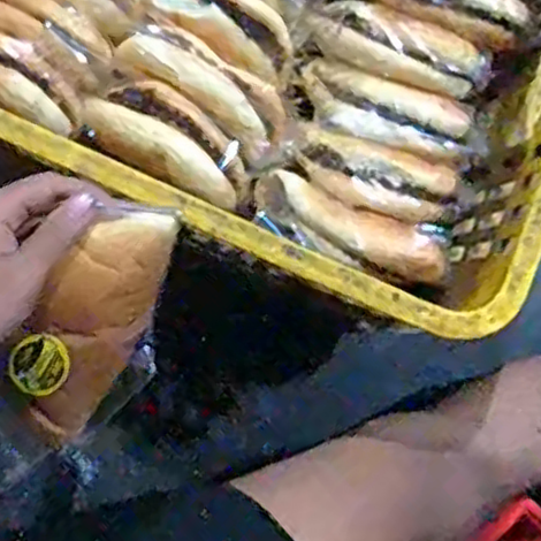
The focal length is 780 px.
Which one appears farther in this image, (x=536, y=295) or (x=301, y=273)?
(x=536, y=295)

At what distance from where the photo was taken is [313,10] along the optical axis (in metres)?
0.647

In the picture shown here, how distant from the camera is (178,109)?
1.895 ft

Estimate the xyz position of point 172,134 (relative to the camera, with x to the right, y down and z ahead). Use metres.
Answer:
(-0.074, -0.104, 0.571)

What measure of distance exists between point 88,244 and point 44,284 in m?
0.029

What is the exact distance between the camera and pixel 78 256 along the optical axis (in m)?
0.387

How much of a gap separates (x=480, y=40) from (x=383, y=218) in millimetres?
178

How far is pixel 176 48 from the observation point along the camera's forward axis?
587 mm

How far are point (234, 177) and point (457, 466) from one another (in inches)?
11.41

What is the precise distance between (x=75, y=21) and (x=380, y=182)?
266 mm

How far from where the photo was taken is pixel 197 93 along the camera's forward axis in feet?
1.884

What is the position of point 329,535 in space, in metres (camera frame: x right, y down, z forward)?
(0.041, 0.188, 0.612)

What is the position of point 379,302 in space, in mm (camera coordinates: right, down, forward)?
(69, 17, 521)

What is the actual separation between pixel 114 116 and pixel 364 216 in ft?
0.666

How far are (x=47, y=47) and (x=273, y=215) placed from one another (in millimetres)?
224

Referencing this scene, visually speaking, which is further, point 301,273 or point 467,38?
point 467,38

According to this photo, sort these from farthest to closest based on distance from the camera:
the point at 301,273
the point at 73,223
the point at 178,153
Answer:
the point at 178,153
the point at 301,273
the point at 73,223

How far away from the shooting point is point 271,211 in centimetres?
60.6

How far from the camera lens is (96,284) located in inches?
15.55

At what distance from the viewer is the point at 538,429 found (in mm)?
701

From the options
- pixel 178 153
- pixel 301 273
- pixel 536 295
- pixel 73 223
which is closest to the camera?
pixel 73 223

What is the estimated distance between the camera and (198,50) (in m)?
0.589
